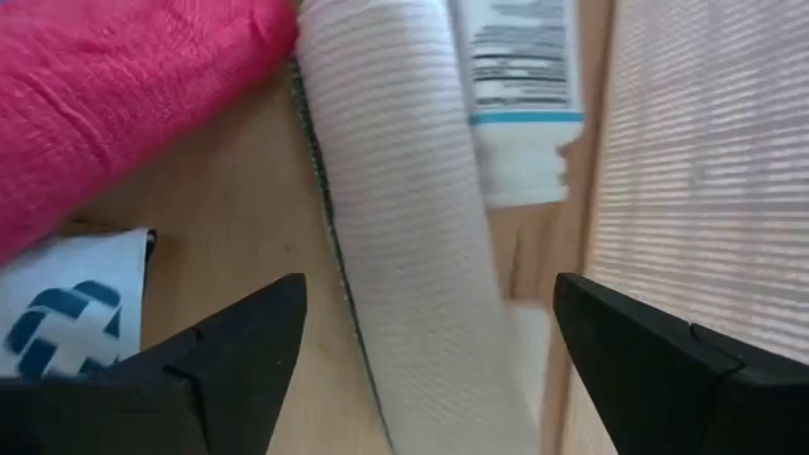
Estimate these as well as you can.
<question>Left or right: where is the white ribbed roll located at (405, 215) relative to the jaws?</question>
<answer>The white ribbed roll located at (405, 215)? left.</answer>
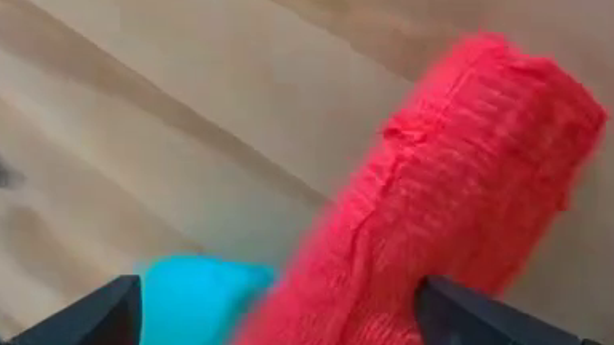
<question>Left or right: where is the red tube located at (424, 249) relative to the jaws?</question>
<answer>The red tube located at (424, 249)? right.</answer>
